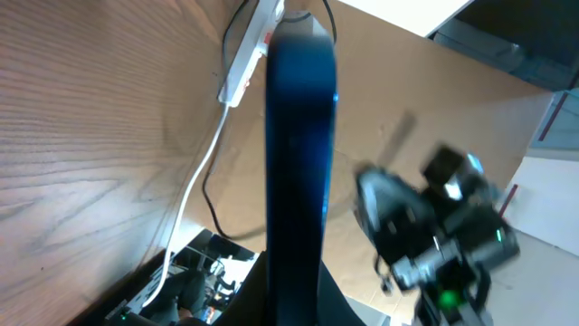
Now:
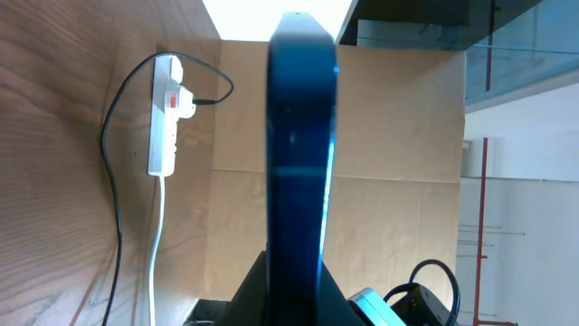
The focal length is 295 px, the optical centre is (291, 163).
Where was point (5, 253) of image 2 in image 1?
[106, 127]
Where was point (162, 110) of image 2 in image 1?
[254, 43]
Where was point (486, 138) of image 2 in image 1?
[516, 185]
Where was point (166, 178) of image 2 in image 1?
[230, 109]
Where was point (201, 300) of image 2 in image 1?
[206, 229]
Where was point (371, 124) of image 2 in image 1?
[427, 130]
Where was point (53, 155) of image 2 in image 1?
[165, 50]
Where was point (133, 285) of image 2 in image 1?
[170, 196]
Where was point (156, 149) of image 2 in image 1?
[233, 78]
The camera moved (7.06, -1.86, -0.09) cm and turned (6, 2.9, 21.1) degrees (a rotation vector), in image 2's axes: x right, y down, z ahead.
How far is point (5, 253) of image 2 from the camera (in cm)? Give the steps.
Match in image 1: (106, 127)
Lens distortion: small
Corrected for the turn = (106, 127) rotated by (-6, -2.9, -21.1) degrees = (89, 231)
Shift in x = 89 - 5 = 84 px
Pixels from centre = 89 - 291 = -202 px
Depth = (focal length * move right - pixels from centre * move ahead) / shift = (295 * 7.06 - (-202) * (-0.09)) / 84 = (2082.7 - 18.18) / 84 = 2064.52 / 84 = 24.6 cm
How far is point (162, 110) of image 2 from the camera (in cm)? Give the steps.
Match in image 1: (254, 43)
Lens distortion: small
Corrected for the turn = (254, 43) rotated by (-6, -2.9, -21.1) degrees = (206, 99)
Shift in x = 206 - 162 = 44 px
Pixels from centre = 206 - 291 = -85 px
Depth = (focal length * move right - pixels from centre * move ahead) / shift = (295 * 7.06 - (-85) * (-0.09)) / 44 = (2082.7 - 7.65) / 44 = 2075.05 / 44 = 47.2 cm
